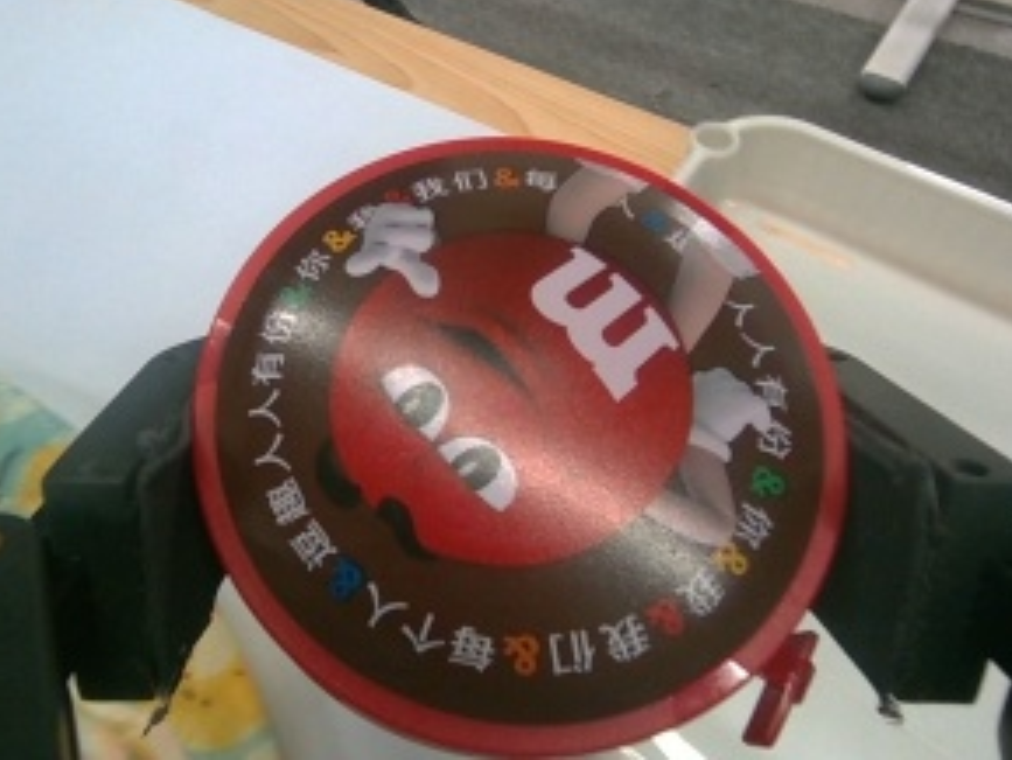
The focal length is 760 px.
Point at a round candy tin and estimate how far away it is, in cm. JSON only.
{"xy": [520, 418], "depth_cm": 7.9}
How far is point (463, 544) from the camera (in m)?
0.073
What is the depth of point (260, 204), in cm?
31.1
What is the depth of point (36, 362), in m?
0.279
